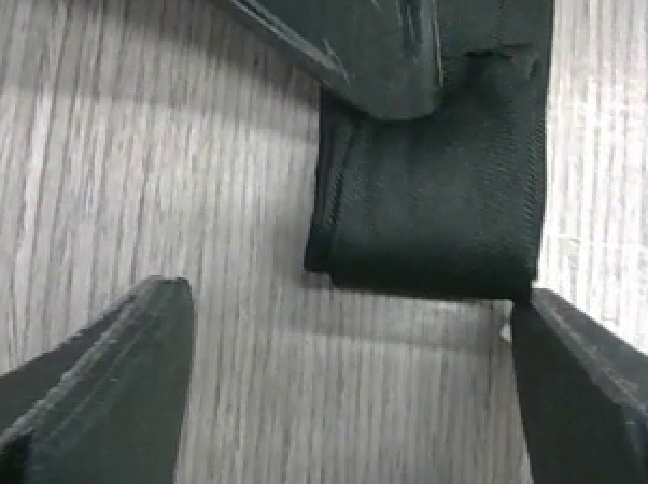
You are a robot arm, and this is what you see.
### Camera distance of point <435, 328>? Tell me briefly.
Roughly 15.5 cm from the viewpoint.

### Find out if point <46, 480> is farther than 5 cm from the camera
Yep.

### From the camera's point of view, is point <188, 3> or point <328, 59> farther away? Tell me briefly.
My answer is point <188, 3>.

### Depth check: is point <242, 394> in front of point <89, 476> from the camera's point of view?
Nope.

### depth of point <128, 97>
Tell me briefly.
That's 16.1 cm.

### Checking: how far is point <89, 476> from point <128, 97>? Tell me briefly.
Roughly 8.5 cm in a straight line.

